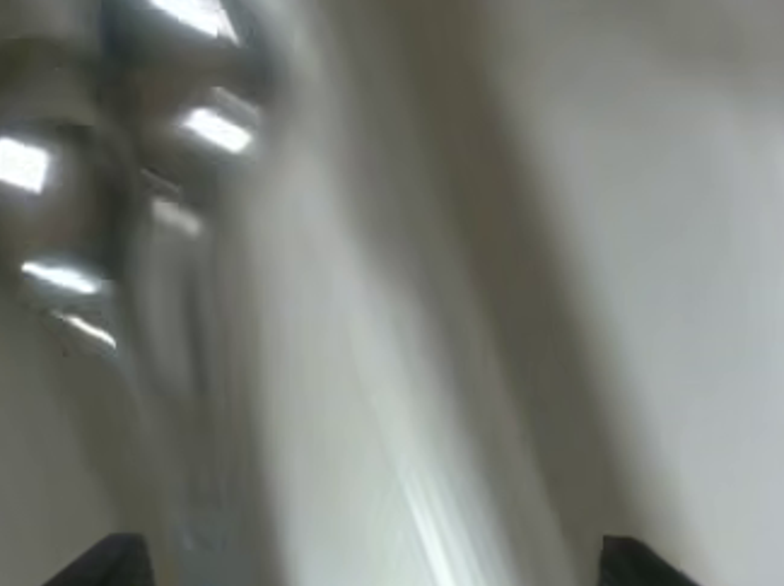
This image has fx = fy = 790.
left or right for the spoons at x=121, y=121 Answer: Should be left.
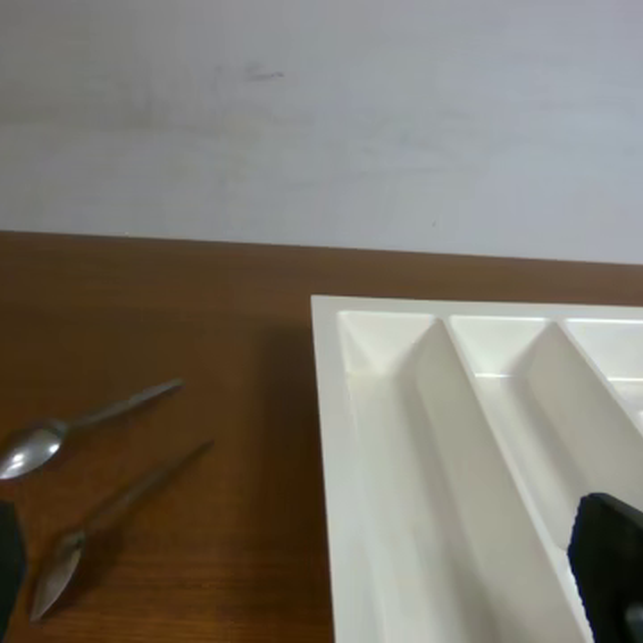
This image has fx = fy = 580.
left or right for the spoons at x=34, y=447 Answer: Should be left.
